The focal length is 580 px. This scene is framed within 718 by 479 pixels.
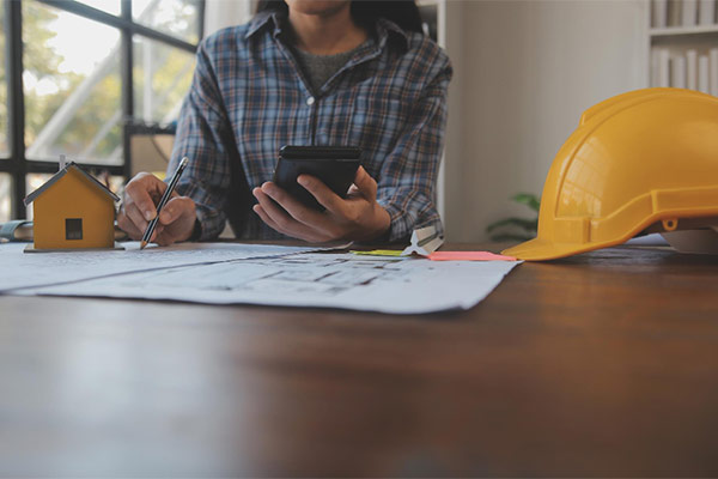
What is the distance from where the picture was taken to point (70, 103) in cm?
270

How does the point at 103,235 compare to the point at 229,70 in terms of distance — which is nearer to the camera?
the point at 103,235

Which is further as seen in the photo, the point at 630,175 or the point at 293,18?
the point at 293,18

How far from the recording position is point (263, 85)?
4.27ft

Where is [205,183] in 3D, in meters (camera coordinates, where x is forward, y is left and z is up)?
(1.20, 0.32, 0.12)

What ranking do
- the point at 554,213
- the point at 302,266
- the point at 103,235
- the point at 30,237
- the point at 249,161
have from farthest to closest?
the point at 249,161, the point at 30,237, the point at 103,235, the point at 554,213, the point at 302,266

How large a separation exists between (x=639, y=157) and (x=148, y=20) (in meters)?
2.73

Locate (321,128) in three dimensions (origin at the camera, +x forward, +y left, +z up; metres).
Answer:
(1.27, 0.08, 0.24)

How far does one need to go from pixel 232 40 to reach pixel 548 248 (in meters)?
1.00

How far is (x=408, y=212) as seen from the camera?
106cm

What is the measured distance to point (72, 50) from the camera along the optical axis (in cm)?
250

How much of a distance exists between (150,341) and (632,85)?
283cm

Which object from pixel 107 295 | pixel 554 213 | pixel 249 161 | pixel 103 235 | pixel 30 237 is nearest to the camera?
pixel 107 295

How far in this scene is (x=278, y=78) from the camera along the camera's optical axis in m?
1.31

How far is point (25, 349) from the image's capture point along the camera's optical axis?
231 millimetres

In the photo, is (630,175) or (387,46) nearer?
(630,175)

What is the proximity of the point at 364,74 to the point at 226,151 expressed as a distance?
1.17 feet

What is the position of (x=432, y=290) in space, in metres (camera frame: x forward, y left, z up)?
(0.36, -0.05, -0.03)

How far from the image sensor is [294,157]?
0.62 m

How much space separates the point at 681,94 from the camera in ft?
2.03

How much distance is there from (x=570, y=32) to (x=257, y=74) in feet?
6.64

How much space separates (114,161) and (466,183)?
5.64ft

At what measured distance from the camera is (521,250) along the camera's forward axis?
0.67 m
